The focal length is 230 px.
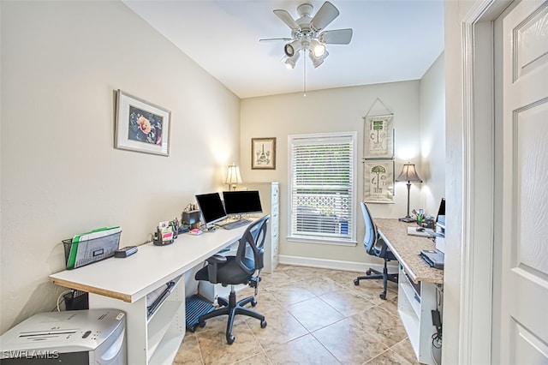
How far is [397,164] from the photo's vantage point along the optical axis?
3.17 m

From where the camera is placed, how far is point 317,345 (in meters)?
1.81

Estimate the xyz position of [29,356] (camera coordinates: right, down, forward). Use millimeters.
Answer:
(-1048, 743, 970)

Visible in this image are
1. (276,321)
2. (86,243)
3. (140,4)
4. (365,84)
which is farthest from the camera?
(365,84)

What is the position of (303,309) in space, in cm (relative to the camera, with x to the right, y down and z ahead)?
(30, 130, 232)

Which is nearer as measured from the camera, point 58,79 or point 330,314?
point 58,79

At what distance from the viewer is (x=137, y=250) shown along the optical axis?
5.67 ft

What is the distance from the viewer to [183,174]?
2.49 meters

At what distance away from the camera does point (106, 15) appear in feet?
5.37

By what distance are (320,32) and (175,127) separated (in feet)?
5.38

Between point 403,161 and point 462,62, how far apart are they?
7.62 feet

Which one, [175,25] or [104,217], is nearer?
[104,217]

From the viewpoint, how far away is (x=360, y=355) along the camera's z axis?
1720 millimetres

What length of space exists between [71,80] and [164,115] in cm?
78

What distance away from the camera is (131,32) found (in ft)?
6.01

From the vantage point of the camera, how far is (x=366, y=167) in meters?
3.28

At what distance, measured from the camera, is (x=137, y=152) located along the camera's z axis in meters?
1.91

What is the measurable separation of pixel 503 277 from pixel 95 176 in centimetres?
231

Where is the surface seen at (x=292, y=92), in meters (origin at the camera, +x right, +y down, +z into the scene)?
(0.29, -1.41, 3.54)

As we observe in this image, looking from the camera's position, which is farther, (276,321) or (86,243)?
(276,321)

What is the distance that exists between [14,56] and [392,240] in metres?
2.93

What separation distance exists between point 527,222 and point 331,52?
2234mm

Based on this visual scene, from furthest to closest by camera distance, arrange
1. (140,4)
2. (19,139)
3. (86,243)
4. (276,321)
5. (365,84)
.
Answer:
1. (365,84)
2. (276,321)
3. (140,4)
4. (86,243)
5. (19,139)
